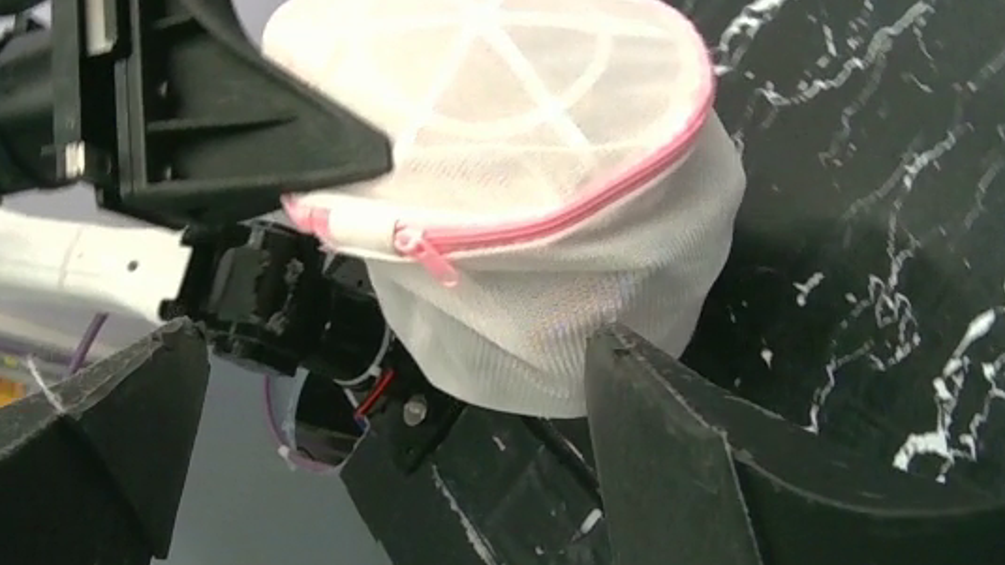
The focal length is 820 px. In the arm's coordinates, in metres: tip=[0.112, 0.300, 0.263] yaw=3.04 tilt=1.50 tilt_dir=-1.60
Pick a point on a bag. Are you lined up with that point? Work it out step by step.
Bag: at (540, 231)
Going straight down, the gripper lands at: (902, 553)
Gap right in the image ≈ -0.019 m
Gap up in the image ≈ 0.069 m
Image right, in the arm's axes = (cos(yaw), sin(yaw)) = (cos(3.04), sin(3.04)) = (-0.995, 0.101)
Image up, in the arm's axes = (-sin(yaw), cos(yaw)) = (-0.101, -0.995)
Move = gap right × image right + gap up × image up = -0.019 × (-0.995, 0.101) + 0.069 × (-0.101, -0.995) = (0.012, -0.071) m
Target = tip + move = (0.112, 0.300) + (0.012, -0.071) = (0.124, 0.229) m
Distance to move = √(0.012² + (-0.071)²) = 0.072 m
Lined up (within 0.02 m)? 0.072 ≥ 0.02, so no
